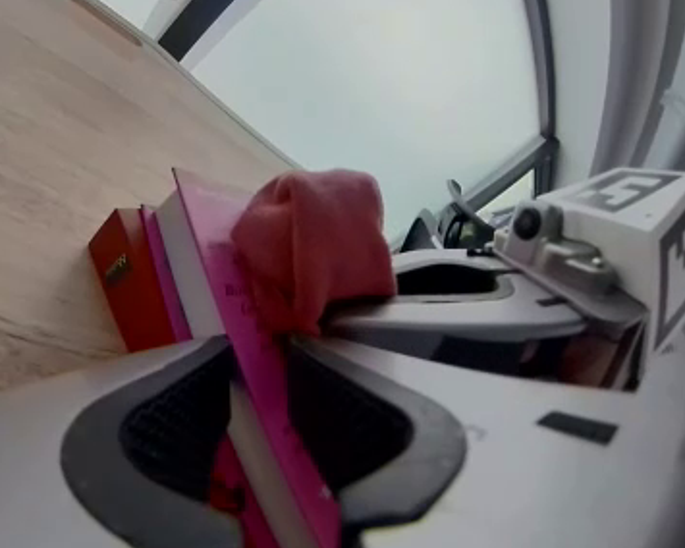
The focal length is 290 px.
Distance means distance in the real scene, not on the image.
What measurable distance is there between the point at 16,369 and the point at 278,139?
101.0 centimetres

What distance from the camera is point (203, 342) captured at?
103mm

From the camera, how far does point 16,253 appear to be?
0.256 ft

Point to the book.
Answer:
(255, 485)

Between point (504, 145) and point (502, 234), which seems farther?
point (504, 145)

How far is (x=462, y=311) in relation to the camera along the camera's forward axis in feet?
0.386

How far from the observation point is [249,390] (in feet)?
0.368

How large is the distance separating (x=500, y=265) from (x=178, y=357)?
0.164 m

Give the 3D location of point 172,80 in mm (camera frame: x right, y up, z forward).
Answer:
(-213, 248, 276)

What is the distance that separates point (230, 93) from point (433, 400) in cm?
92.2

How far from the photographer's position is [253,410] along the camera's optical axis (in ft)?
0.366

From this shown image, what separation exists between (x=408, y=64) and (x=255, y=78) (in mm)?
543

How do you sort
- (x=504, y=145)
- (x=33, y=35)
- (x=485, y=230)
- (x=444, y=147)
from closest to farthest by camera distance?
(x=33, y=35) → (x=485, y=230) → (x=444, y=147) → (x=504, y=145)

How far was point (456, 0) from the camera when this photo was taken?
71.8 centimetres

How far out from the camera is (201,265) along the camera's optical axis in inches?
4.03

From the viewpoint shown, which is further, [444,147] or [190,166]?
[444,147]

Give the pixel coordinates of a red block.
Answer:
[122, 278]

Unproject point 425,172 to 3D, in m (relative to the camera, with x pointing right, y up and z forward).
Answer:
(0.424, 0.476, 1.405)

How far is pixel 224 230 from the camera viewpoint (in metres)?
0.118
